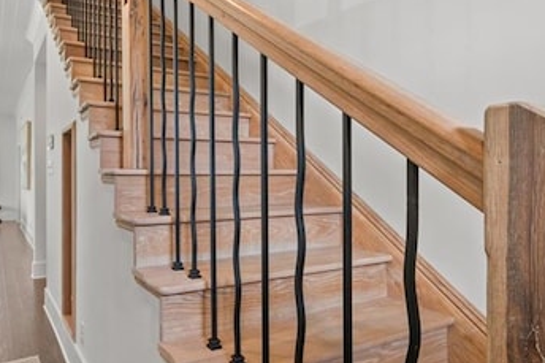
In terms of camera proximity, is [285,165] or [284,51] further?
[285,165]

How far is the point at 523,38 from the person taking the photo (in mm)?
1517

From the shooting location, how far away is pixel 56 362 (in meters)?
2.57

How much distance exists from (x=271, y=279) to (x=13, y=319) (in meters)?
2.84

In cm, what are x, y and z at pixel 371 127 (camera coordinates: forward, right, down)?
(74, 15, -9)

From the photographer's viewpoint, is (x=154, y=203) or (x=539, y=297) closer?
(x=539, y=297)

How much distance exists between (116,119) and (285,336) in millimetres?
1236

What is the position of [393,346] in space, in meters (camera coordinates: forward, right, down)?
(1.46, 0.36, 0.52)

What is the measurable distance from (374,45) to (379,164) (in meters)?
0.50

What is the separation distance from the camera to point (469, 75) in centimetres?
166

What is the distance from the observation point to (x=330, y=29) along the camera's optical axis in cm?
211

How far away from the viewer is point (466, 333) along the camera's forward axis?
5.35 ft

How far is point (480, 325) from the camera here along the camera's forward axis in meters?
1.61

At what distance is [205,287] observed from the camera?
1314 mm

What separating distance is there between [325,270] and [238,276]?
1.81ft

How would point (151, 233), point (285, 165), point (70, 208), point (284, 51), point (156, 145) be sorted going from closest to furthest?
point (284, 51), point (151, 233), point (156, 145), point (285, 165), point (70, 208)

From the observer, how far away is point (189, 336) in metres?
1.29

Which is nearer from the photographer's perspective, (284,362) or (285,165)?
(284,362)

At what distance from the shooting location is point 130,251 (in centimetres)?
150

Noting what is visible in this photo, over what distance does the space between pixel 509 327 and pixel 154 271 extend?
3.44 ft

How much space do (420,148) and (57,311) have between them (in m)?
3.07

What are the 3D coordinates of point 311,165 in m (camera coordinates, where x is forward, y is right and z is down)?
(2.23, 0.17, -0.08)

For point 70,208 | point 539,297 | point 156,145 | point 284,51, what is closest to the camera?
point 539,297
